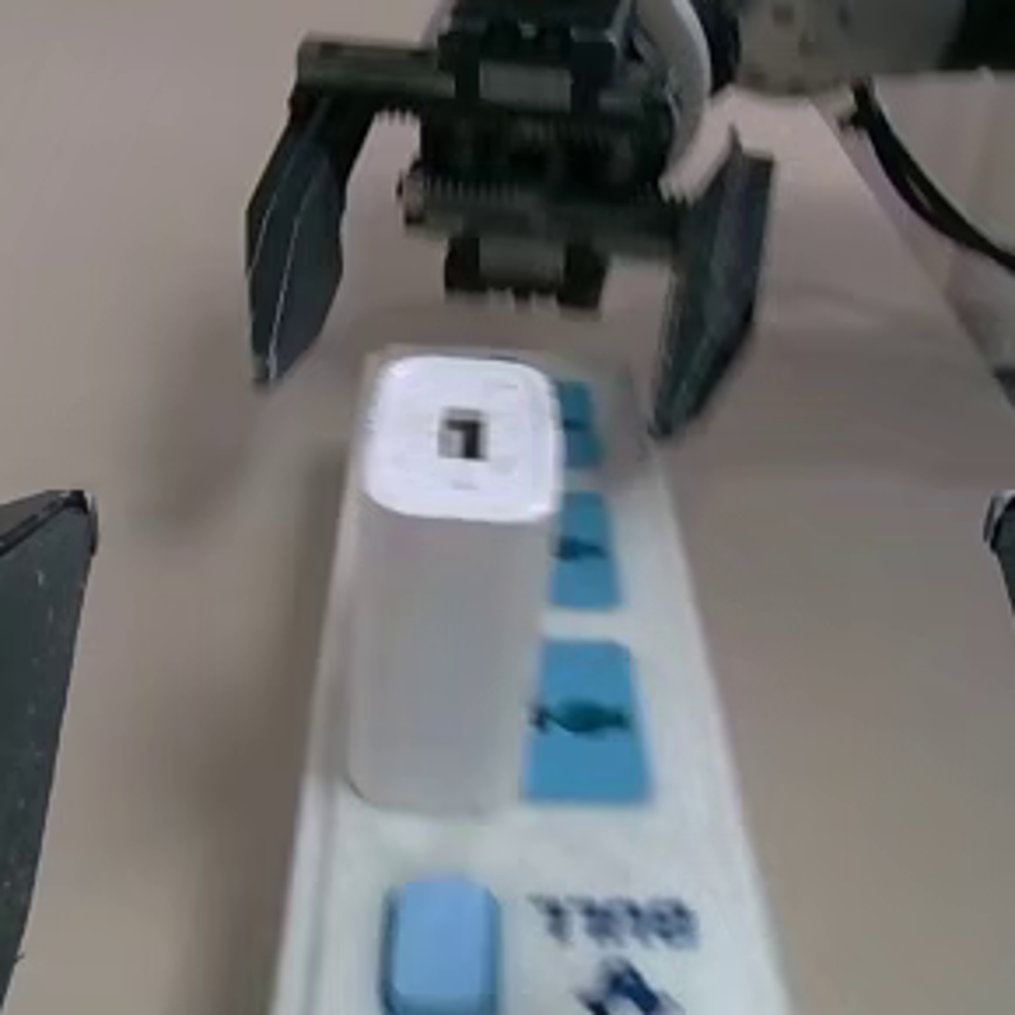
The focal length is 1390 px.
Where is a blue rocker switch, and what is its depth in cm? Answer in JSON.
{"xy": [442, 925], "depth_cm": 16.2}
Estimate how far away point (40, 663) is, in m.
0.091
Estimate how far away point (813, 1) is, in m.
0.340
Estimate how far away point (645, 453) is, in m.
0.256
